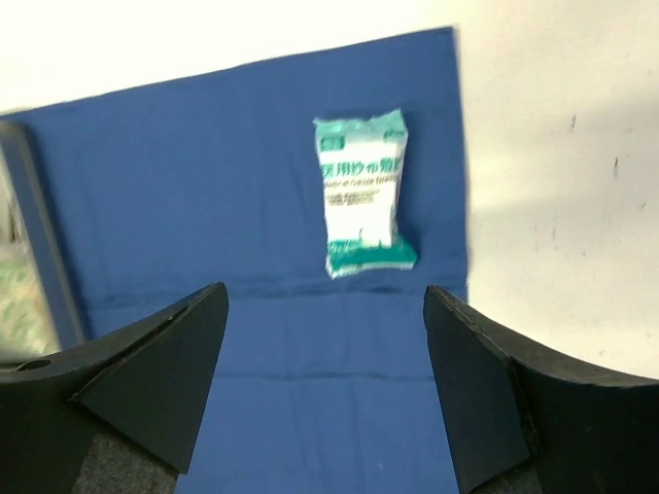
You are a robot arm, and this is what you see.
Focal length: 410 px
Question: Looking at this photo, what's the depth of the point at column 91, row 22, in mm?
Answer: It's about 287 mm away.

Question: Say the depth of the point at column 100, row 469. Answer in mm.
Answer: Roughly 74 mm.

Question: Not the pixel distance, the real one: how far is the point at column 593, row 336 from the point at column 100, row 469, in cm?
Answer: Estimated: 28.7 cm.

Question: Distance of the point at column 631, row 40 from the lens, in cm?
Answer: Around 22.4 cm.

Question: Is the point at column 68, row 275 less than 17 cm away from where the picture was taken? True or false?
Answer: false

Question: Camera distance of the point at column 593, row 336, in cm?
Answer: Somewhere near 26.5 cm.

